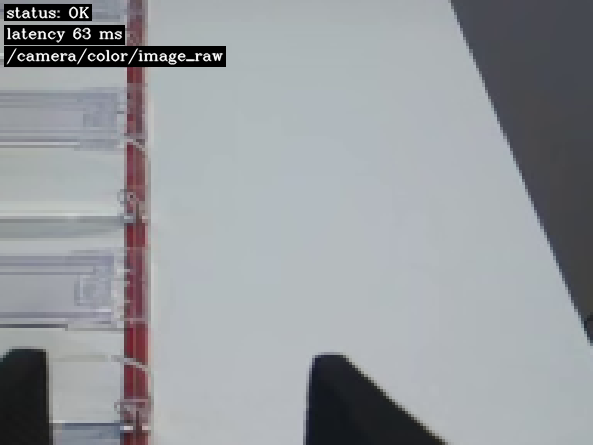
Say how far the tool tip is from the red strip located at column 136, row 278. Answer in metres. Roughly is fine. 0.22
